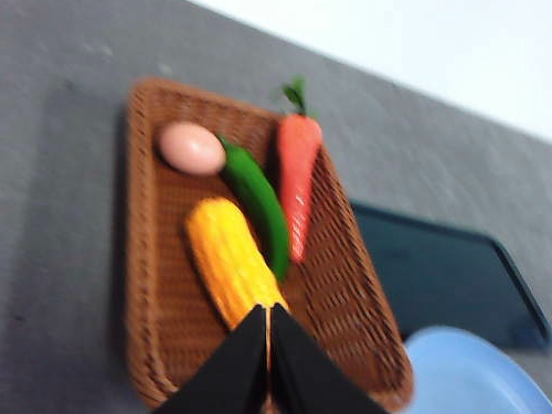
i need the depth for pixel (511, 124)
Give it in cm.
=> Roughly 107 centimetres from the viewpoint.
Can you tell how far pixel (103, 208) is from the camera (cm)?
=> Roughly 40 centimetres.
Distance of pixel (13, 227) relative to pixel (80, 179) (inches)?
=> My estimate is 3 inches.
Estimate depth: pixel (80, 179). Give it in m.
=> 0.41 metres from the camera.
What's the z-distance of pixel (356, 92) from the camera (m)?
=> Roughly 0.79 metres.
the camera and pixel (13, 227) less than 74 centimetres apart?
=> yes
